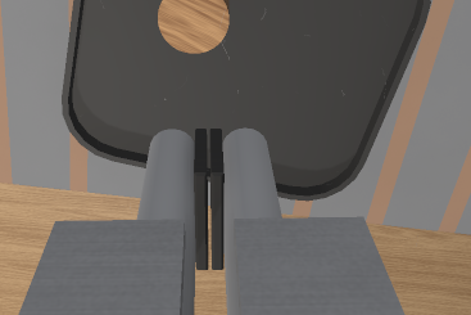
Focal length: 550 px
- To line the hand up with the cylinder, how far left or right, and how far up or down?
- Adjust 0.4 cm to the left and 0.9 cm up.
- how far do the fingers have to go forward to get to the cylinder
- The cylinder is 10.2 cm ahead.
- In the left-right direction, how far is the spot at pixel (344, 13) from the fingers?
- Best guess: 6.3 cm to the right.
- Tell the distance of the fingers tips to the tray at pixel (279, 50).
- approx 14.8 cm
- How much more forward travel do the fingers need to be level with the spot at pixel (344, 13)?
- The spot at pixel (344, 13): 14.1 cm.
